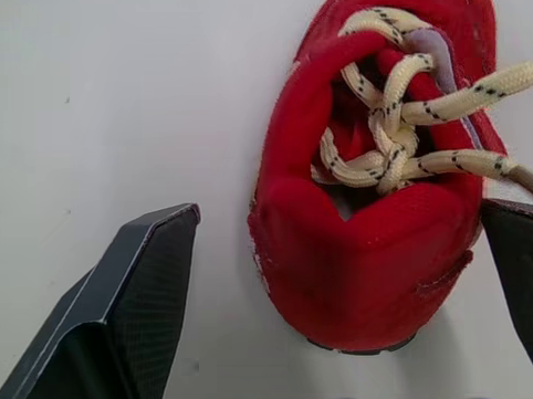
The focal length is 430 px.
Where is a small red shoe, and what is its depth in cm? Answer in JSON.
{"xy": [357, 279], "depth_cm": 8.0}
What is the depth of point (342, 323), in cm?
8.9
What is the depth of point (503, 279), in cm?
9.0
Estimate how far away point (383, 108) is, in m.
0.097
